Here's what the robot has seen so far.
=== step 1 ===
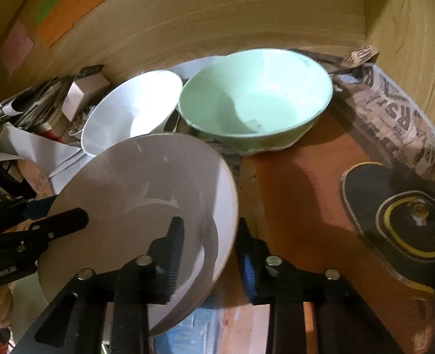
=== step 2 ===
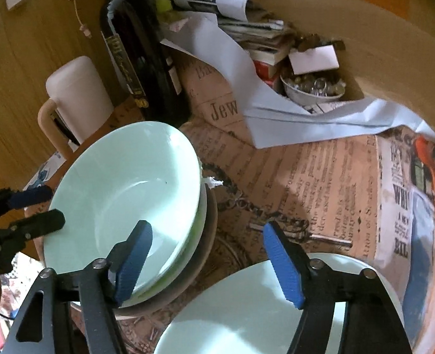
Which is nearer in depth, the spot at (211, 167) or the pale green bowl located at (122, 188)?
the pale green bowl located at (122, 188)
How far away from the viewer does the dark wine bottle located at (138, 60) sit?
188 millimetres
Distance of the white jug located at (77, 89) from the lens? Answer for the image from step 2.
189 millimetres
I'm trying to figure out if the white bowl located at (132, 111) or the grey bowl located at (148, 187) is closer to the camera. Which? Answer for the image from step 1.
the grey bowl
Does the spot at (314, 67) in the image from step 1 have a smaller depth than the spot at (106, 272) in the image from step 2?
nope
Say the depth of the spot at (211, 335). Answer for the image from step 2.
100 millimetres
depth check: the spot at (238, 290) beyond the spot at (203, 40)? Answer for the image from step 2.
nope
